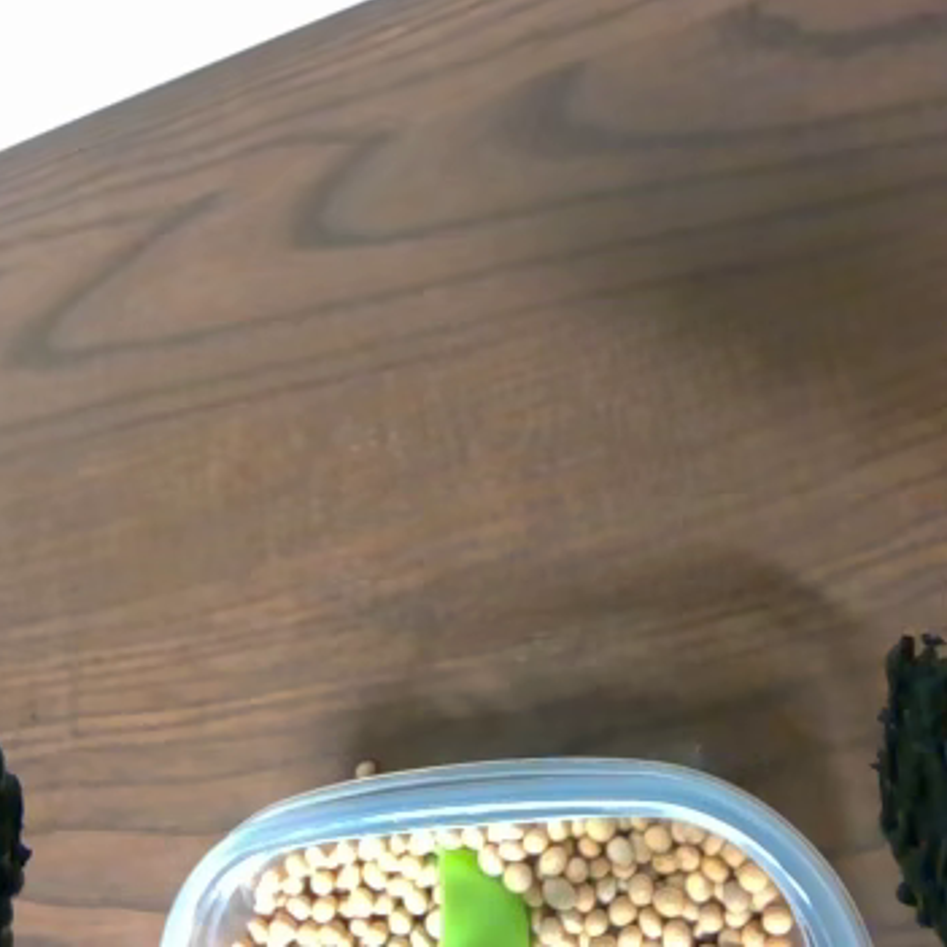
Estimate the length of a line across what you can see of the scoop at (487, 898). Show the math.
Physical size ≈ 1.9 cm
Endpoints: (444, 900), (520, 897)
Apparent size = √((520 - 444)² + (900 - 897)²) = 76 px
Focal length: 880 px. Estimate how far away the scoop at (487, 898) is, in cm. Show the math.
Distance = focal length · physical size / apparent size = 880 · 1.9 / 76 = 22.0 cm
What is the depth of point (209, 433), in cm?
33.0
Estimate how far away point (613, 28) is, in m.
0.314
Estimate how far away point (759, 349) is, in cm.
27.0
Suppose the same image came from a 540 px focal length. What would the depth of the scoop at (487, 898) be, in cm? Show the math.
Distance = focal length · physical size / apparent size = 540 · 1.9 / 76 = 13.5 cm
